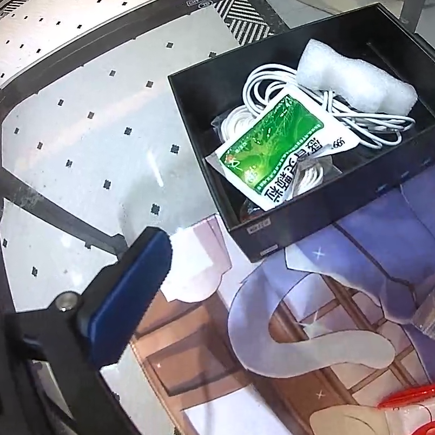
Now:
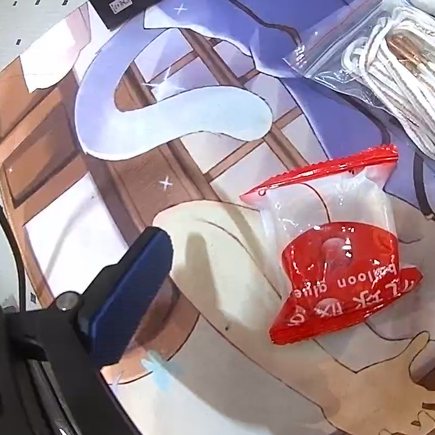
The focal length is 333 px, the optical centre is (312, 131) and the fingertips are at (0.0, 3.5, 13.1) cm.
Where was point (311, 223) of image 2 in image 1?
[421, 422]
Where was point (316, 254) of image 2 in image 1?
out of view
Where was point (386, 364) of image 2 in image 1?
out of view
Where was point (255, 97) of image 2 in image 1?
[384, 339]
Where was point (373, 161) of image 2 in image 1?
out of view
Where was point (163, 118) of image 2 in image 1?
[315, 351]
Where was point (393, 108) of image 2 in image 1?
out of view
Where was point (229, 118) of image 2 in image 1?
[365, 354]
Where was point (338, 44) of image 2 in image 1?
out of view
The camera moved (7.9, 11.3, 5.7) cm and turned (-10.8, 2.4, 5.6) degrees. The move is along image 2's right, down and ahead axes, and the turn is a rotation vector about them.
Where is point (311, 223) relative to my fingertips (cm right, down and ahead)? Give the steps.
Match in image 1: (421, 422)
Lens distortion: too large to triangulate
Depth by eye ≈ 11.5 cm
Right of the camera = (x - centre x) * depth / focal length = (311 - 312) * 11.5 / 333 = 0.0 cm
Down from the camera = (y - centre y) * depth / focal length = (223 - 131) * 11.5 / 333 = 3.2 cm
Offset = (right, down, depth) - fingertips = (0.0, 3.2, 11.5) - (0.0, 3.5, 13.1) = (0.0, -0.3, -1.6) cm
Between the fingers? yes
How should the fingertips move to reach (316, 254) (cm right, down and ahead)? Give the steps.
Match in image 1: out of view, so can't triangulate
Depth by eye ≈ 11.1 cm
Right of the camera ≈ 0.2 cm
Down from the camera ≈ 4.3 cm
Offset = (right, down, depth) - fingertips = (0.2, 4.3, 11.1) - (0.0, 3.5, 13.1) = (0.2, 0.8, -2.0) cm
Between the fingers? yes
